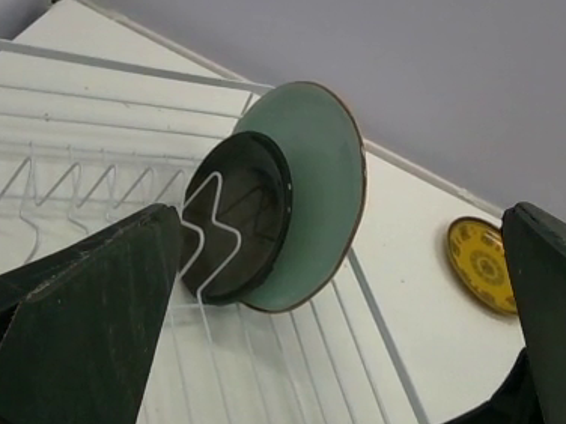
Operator: Which side of the frame must the dish rack @ (294, 405) be shifted toward so it is in line with the gripper?
Robot: right
Operator: Would the black plate @ (250, 163) have to move left to line up with the gripper? True or false?
Robot: false
Operator: The black plate @ (250, 163) remains still. In the picture, must the dish rack @ (294, 405) travel down or up to get to it?
Robot: up
Operator: Which side of the frame should the green plate @ (301, 115) be slid toward to align with the gripper?
Robot: right
Operator: Toward the dish rack @ (294, 405), does the green plate @ (301, 115) need to move up or down in the image?
Robot: down
